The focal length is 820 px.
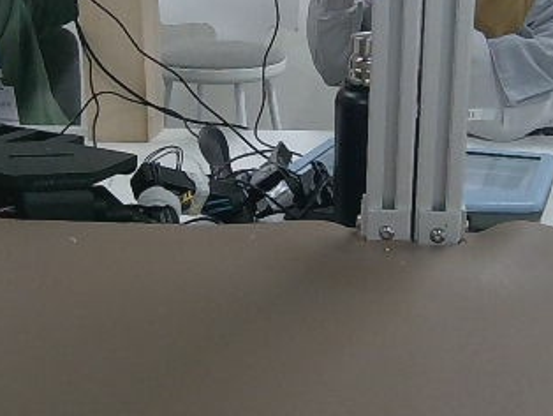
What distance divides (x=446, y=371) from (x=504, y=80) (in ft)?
2.524

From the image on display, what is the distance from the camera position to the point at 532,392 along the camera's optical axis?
0.381 meters

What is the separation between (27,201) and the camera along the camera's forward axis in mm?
600

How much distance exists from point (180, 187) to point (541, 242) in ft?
1.106

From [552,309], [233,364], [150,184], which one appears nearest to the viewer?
[233,364]

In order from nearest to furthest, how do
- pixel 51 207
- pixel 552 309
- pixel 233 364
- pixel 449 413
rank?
1. pixel 449 413
2. pixel 233 364
3. pixel 552 309
4. pixel 51 207

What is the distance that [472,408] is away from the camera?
1.212ft

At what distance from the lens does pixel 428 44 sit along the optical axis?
495 mm

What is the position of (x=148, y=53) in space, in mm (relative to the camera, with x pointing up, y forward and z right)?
(220, 1158, -182)

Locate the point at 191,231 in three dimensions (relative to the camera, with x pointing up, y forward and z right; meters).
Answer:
(-0.016, 0.567, -0.059)

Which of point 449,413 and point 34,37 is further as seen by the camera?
point 34,37

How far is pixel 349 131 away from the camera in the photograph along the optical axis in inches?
25.15

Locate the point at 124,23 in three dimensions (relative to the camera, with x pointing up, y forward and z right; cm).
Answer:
(25.8, 113.4, -21.4)

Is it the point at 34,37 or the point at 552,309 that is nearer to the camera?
the point at 552,309

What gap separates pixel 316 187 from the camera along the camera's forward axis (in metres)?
0.805

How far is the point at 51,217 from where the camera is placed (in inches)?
23.82

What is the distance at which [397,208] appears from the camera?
0.529 metres

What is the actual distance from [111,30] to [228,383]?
0.843 meters

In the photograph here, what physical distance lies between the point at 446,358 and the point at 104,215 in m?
0.320

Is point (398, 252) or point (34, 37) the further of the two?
point (34, 37)

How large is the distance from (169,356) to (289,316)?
7.3 cm

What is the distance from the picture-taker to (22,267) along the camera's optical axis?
515 mm

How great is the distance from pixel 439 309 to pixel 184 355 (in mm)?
144
